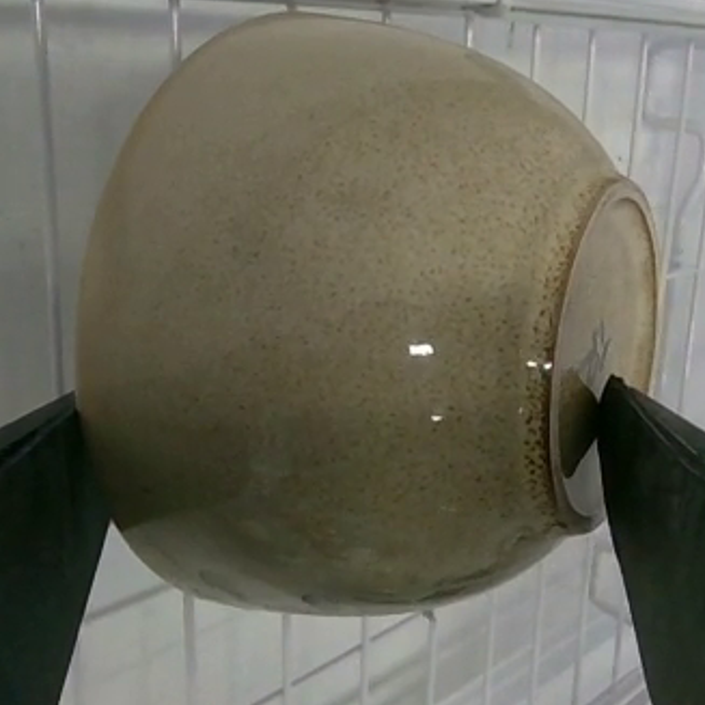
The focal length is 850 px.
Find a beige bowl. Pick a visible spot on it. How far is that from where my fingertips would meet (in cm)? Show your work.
Where the fingertips would meet: pixel (357, 405), depth ≈ 14.9 cm
Beige bowl: pixel (339, 369), depth ≈ 11.3 cm
Ahead = object depth − fingertip depth = 11.3 − 14.9 = -3.6 cm
Right of the fingertips ≈ -0.1 cm
Down from the fingertips ≈ -0.9 cm
Distance = √(ahead² + right² + down²) = √((-3.6)² + (-0.1)² + (-0.9)²) = 3.7 cm
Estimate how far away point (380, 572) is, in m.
0.120
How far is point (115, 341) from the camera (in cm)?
11.9
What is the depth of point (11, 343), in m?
0.194
